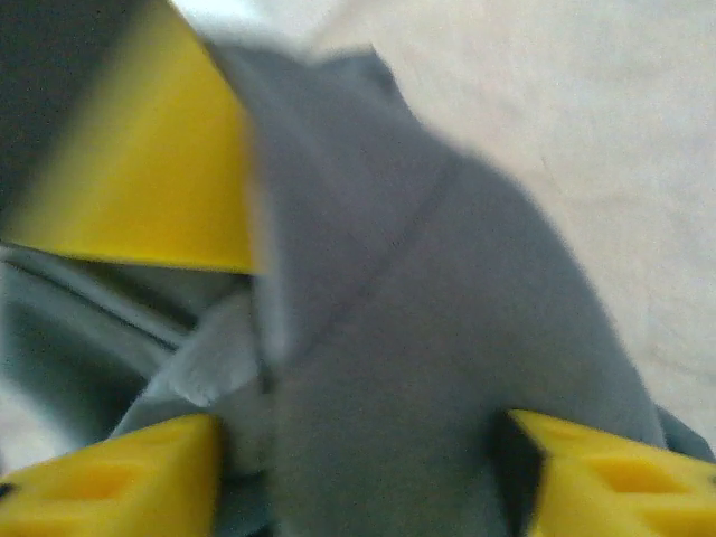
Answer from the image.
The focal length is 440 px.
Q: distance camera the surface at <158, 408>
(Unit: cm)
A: Roughly 9.3cm.
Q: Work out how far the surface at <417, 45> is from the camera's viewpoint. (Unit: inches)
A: Roughly 17.2in.
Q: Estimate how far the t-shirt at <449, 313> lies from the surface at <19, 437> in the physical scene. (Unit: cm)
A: Roughly 38.7cm.
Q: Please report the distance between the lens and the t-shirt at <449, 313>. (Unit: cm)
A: Roughly 8.6cm.
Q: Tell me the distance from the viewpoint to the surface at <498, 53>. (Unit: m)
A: Roughly 0.404m.
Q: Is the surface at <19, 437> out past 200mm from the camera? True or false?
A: True.
